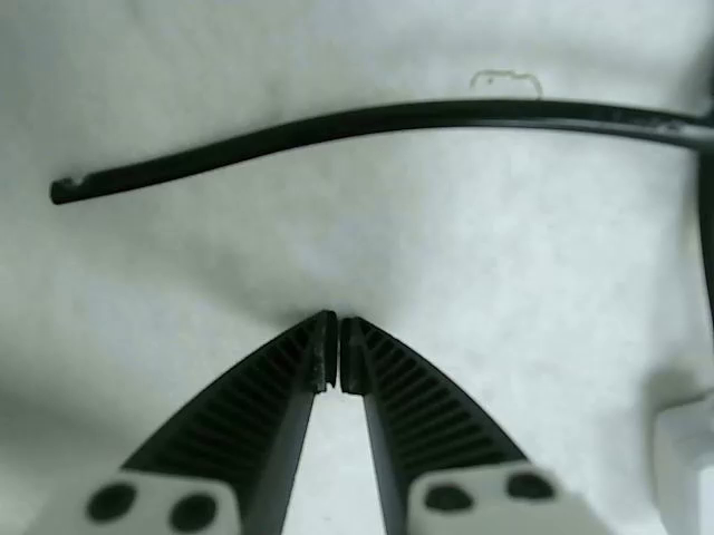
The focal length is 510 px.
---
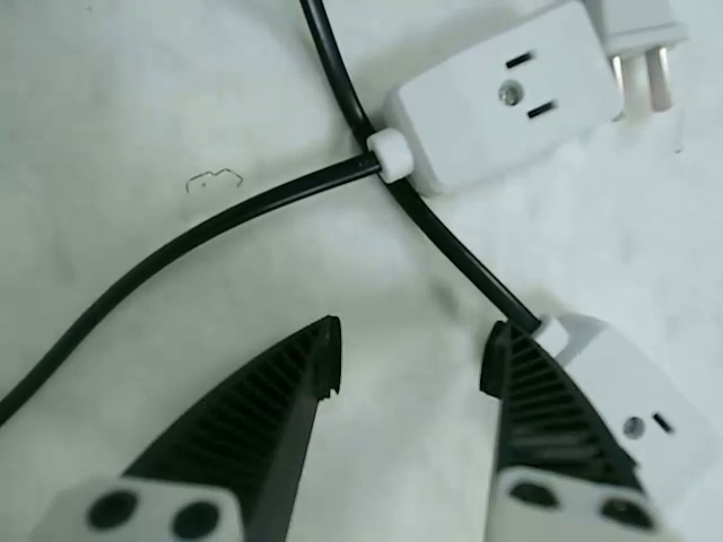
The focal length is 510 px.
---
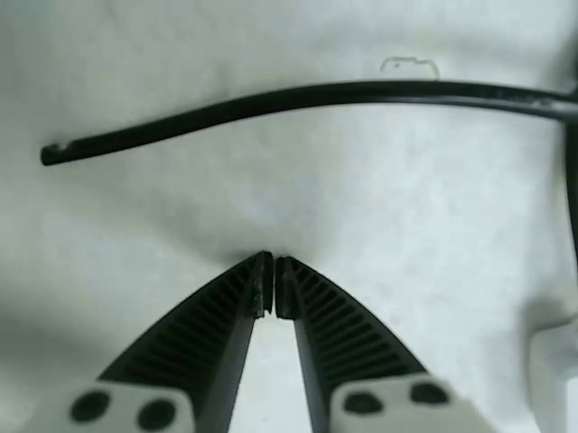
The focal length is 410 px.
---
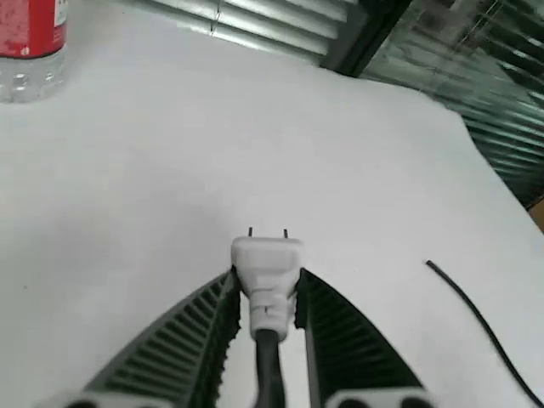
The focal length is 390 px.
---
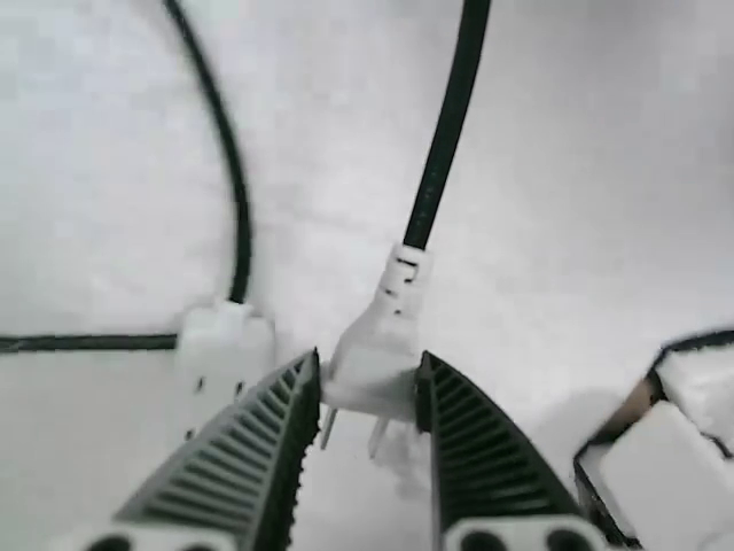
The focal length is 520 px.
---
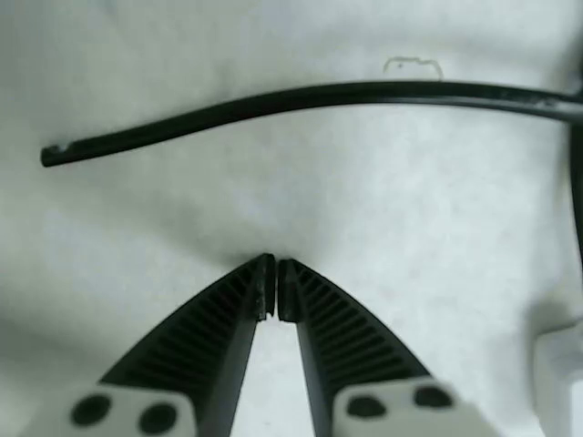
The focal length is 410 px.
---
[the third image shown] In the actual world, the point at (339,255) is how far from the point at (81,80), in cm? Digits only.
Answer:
8.1
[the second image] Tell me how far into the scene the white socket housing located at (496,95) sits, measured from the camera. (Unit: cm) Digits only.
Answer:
11.6
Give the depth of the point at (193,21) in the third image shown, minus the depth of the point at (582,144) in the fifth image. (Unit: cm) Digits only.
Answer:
-8.0
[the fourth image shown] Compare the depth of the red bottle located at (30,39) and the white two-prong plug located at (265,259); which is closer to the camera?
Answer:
white two-prong plug
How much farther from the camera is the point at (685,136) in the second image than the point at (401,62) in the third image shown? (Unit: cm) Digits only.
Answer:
4.9
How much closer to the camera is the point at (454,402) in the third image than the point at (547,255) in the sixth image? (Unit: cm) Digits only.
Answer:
4.7
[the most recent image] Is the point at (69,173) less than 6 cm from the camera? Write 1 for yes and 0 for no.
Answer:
0
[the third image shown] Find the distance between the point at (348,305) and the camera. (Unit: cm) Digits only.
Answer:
10.0
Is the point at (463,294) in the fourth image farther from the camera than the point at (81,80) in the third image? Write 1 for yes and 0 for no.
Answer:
1
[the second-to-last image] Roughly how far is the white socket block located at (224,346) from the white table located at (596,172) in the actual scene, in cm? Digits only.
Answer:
14.1
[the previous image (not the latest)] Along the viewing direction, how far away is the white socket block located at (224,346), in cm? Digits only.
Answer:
18.0
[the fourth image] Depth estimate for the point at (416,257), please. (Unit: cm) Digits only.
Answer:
28.5
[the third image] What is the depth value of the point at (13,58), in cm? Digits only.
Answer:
9.9
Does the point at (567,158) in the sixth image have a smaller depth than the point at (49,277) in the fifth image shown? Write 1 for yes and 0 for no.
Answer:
1
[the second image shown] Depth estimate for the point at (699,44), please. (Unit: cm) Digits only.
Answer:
14.1
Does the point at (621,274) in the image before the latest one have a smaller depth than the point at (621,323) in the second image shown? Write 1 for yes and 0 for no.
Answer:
0
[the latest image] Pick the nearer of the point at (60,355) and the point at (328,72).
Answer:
point at (328,72)
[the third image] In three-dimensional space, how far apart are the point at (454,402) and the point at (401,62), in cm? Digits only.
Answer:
7.1
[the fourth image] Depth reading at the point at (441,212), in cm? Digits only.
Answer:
33.7
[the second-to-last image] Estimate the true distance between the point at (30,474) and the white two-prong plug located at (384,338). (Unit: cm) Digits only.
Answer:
18.2
